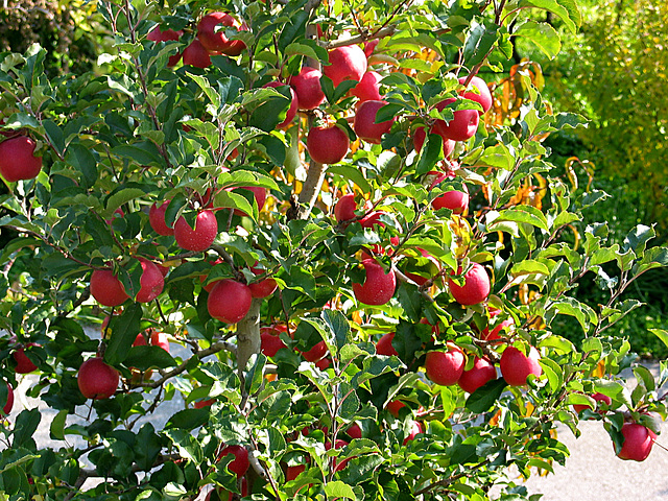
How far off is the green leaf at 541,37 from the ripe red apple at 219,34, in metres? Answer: 0.55 meters
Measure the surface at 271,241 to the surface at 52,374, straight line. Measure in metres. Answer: 0.66 meters
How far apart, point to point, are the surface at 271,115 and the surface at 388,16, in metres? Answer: 0.29 meters
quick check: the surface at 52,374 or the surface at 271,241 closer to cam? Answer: the surface at 271,241
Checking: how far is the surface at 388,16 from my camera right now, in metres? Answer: 1.88 meters
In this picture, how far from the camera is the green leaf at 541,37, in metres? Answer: 1.85 meters
